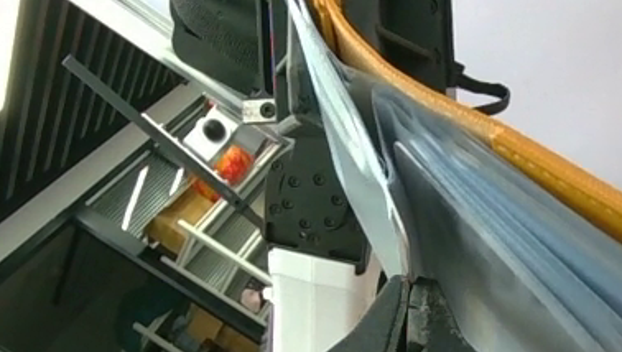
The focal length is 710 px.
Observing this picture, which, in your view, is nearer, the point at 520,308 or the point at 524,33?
the point at 520,308

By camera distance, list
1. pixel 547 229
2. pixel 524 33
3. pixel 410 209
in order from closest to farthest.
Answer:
pixel 547 229 < pixel 410 209 < pixel 524 33

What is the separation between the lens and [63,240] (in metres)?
4.57

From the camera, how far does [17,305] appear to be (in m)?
4.28

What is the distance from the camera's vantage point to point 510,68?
0.65 meters

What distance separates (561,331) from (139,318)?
15.017 ft

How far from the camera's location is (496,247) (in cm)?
12.8

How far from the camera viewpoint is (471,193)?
130 mm

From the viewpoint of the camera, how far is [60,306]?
14.309ft

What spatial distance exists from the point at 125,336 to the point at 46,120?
1.31 metres

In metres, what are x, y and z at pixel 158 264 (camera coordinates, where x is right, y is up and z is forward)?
(-0.888, -0.537, 4.504)

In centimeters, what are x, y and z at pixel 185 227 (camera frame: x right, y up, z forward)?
(-72.7, -31.7, 446.8)

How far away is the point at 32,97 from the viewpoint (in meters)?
4.04

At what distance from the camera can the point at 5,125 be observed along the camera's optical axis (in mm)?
3958

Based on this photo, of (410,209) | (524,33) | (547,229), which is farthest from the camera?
(524,33)

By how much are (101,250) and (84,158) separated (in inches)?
23.58

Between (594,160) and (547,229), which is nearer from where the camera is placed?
(547,229)

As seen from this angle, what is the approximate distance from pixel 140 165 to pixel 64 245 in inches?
26.57

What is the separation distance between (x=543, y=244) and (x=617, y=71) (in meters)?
0.55

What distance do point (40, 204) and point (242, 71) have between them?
4.36 m

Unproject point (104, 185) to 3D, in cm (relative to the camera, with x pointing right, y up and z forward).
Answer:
(-123.5, -6.2, 467.3)

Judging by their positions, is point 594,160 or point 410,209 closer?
point 410,209

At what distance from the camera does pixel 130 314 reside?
4483mm
